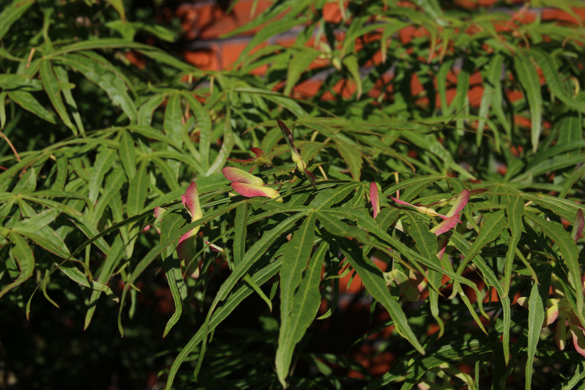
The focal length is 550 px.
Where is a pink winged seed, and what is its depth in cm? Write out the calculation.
Position in the image: (417, 207)
Opposite edges: (390, 198), (447, 218)
Apparent span = sqrt((447 - 390)^2 + (218 - 198)^2) = 60 px
Actual span ≈ 2.6 cm
Distance from the camera = focal length * actual span / apparent span = 550 * 2.6 / 60 = 23.8 cm
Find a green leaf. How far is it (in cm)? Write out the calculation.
Position in the image: (245, 267)
Opposite edges: (194, 375), (298, 212)
Apparent span = sqrt((298 - 194)^2 + (375 - 212)^2) = 193 px
Actual span ≈ 7.3 cm
Distance from the camera = focal length * actual span / apparent span = 550 * 7.3 / 193 = 20.8 cm
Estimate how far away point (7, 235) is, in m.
0.266
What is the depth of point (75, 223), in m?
0.279
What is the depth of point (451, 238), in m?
0.229
